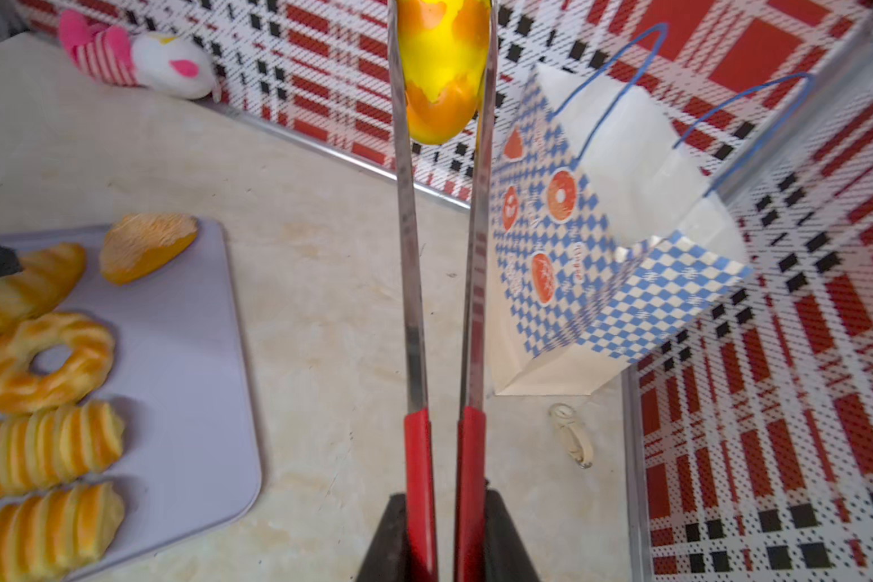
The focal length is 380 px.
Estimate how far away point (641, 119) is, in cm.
47.6
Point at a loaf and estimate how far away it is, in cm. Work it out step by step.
Location: (15, 455)
Edges: (0, 420), (16, 495)
Span in pixels = √((16 − 0)² + (495 − 420)²) = 77 px
True span ≈ 6.2 cm
Depth = focal length × true span ÷ span in pixels = 380 × 6.2 ÷ 77 = 30.6 cm
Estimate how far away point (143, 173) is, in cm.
55.3
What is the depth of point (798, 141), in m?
0.49
